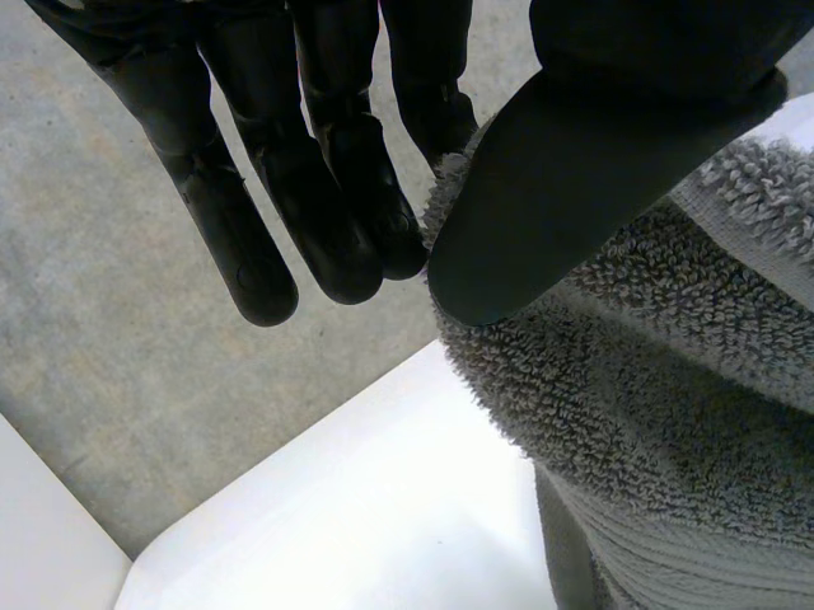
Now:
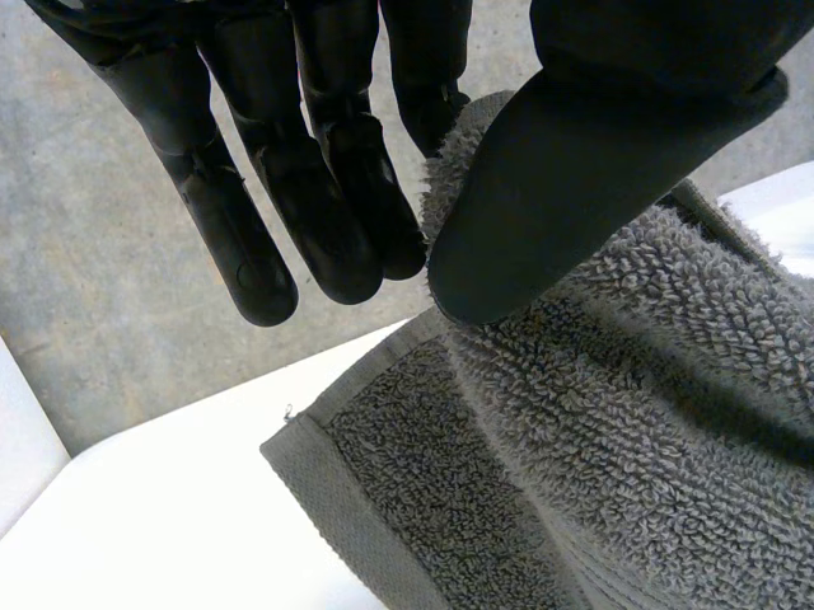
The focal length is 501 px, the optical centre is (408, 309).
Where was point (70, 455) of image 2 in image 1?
[130, 558]
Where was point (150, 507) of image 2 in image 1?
[234, 593]
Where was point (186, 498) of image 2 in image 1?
[268, 576]
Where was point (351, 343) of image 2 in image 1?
[375, 384]
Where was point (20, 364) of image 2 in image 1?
[65, 481]
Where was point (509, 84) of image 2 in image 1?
hidden
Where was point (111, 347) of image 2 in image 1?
[147, 443]
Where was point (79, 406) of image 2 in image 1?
[128, 507]
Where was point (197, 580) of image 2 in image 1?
out of view
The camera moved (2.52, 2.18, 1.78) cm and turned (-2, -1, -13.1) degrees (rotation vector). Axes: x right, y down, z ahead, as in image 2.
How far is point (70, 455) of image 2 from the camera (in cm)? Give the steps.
Match in image 1: (130, 558)
Lens distortion: small
Corrected for the turn = (130, 558) rotated by (2, 1, 13.1) degrees = (99, 468)
Disparity in x = 99 - 70 = 29 px
Pixels from centre = 99 - 408 = -309 px
Depth = (focal length × move right - pixels from centre × move ahead) / disparity = (501 × 2.52 - (-309) × 1.78) / 29 = (1262.52 - (-550.02)) / 29 = 1812.54 / 29 = 62.5 cm
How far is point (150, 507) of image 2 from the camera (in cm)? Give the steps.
Match in image 1: (234, 593)
Lens distortion: small
Corrected for the turn = (234, 593) rotated by (2, 1, 13.1) degrees = (190, 524)
Disparity in x = 190 - 150 = 40 px
Pixels from centre = 190 - 408 = -218 px
Depth = (focal length × move right - pixels from centre × move ahead) / disparity = (501 × 2.52 - (-218) × 1.78) / 40 = (1262.52 - (-388.04)) / 40 = 1650.56 / 40 = 41.3 cm
